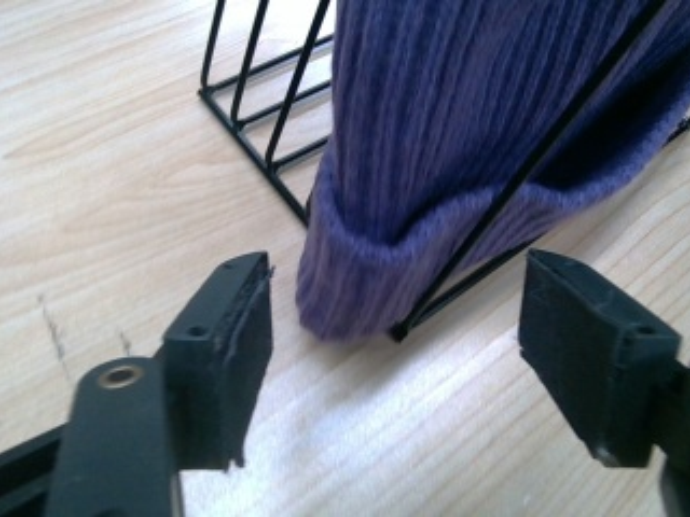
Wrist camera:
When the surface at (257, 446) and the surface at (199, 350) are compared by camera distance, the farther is the surface at (257, 446).
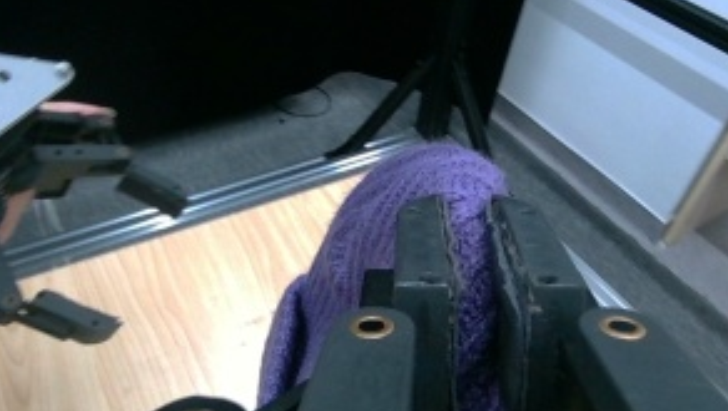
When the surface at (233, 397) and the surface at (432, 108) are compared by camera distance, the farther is the surface at (432, 108).
